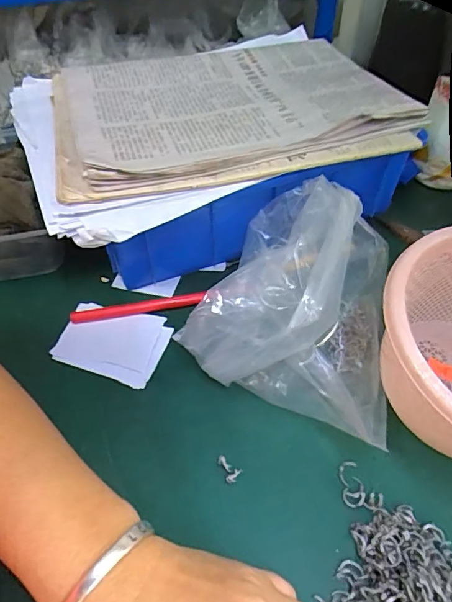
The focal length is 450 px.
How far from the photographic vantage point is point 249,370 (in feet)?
0.97

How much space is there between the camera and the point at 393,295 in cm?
25.2

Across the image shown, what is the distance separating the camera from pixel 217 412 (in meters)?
0.31

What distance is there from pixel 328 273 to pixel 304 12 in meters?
2.00

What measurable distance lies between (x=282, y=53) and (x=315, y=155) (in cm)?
19.0

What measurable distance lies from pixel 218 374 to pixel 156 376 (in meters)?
0.05

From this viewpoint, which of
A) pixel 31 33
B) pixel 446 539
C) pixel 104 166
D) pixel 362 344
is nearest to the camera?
pixel 446 539

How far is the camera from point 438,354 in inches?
13.00

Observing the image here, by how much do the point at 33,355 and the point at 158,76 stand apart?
274 mm

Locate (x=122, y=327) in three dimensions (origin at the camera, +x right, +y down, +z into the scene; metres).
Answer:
(-0.082, 0.021, 0.356)

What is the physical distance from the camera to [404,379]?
0.30 m

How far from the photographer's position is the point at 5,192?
0.34 m

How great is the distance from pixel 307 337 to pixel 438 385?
0.265 ft

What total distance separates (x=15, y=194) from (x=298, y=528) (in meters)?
0.31

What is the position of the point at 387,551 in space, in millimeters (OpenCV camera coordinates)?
(89, 138, 247)

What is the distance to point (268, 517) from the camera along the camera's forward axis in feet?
0.89

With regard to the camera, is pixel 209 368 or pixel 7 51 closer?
pixel 209 368

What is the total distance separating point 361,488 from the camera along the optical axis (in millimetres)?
278

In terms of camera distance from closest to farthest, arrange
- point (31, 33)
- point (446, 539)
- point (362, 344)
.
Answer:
1. point (446, 539)
2. point (362, 344)
3. point (31, 33)

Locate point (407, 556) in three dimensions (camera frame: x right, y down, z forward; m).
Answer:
(0.099, 0.139, 0.243)

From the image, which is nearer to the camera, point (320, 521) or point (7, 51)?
point (320, 521)

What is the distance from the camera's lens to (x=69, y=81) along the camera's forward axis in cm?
41.1
